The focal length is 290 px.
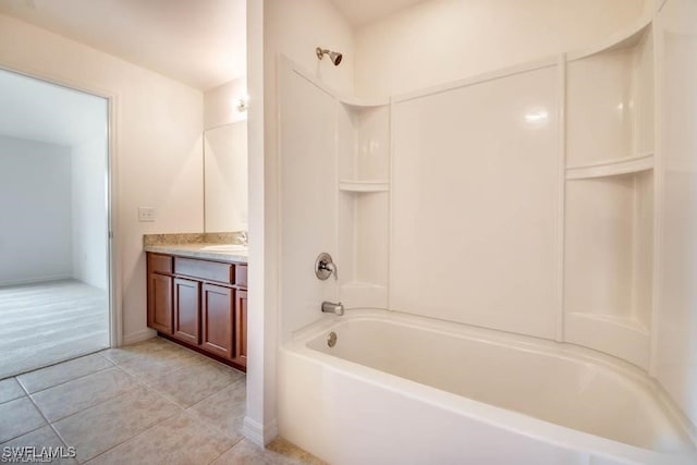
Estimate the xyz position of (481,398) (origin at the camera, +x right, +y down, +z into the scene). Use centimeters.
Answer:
(72, 89, 153)

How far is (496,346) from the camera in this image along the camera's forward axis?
59.9 inches

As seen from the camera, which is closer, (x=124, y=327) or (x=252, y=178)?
(x=252, y=178)

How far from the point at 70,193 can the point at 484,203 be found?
6.56 m

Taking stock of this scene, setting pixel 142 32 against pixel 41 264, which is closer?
pixel 142 32

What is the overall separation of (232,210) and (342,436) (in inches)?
85.3

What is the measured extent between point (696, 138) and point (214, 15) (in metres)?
2.39

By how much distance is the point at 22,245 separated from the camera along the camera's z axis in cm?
451

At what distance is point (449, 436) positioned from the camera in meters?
0.96

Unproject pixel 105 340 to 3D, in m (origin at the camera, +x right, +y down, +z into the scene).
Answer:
(-2.08, 0.92, 2.44)

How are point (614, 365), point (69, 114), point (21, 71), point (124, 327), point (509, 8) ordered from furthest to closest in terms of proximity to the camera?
point (69, 114) > point (124, 327) > point (21, 71) > point (509, 8) > point (614, 365)

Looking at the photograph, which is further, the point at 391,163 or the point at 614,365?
the point at 391,163

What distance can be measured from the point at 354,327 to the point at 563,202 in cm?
132

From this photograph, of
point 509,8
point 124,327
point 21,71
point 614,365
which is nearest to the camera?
point 614,365

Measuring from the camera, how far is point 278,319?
141cm

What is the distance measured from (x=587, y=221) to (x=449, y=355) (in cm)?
98

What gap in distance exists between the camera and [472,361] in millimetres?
1576

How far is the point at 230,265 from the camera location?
190 centimetres

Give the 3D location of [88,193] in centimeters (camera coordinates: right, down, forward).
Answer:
(-418, -63, 460)

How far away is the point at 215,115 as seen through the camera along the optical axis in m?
2.81

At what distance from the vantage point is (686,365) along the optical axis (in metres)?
0.88

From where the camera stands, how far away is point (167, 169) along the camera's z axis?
2637 mm

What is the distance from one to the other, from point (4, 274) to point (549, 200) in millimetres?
6948
